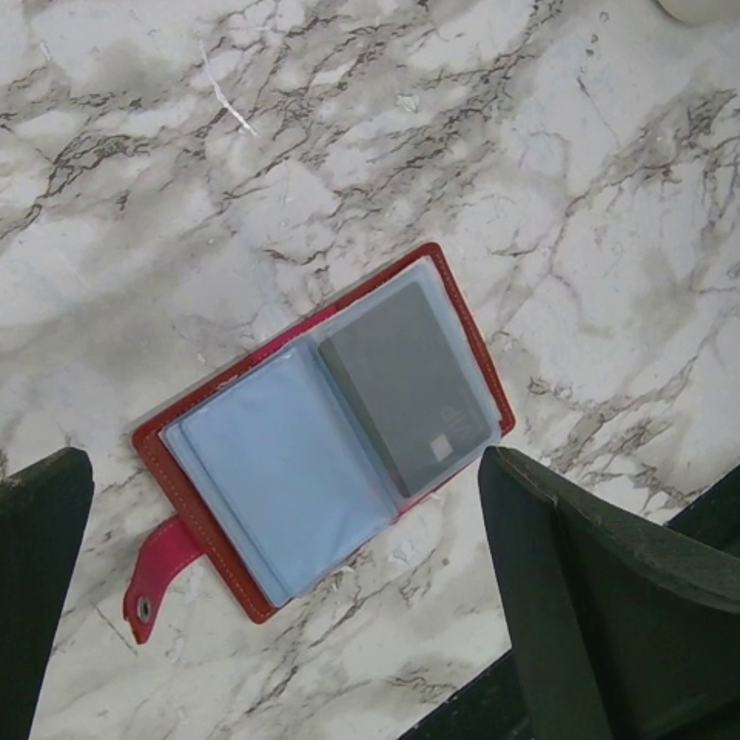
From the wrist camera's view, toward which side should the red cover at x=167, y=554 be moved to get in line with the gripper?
right
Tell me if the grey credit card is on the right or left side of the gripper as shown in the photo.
right
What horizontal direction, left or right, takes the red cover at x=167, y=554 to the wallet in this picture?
right
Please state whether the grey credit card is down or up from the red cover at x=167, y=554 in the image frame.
up
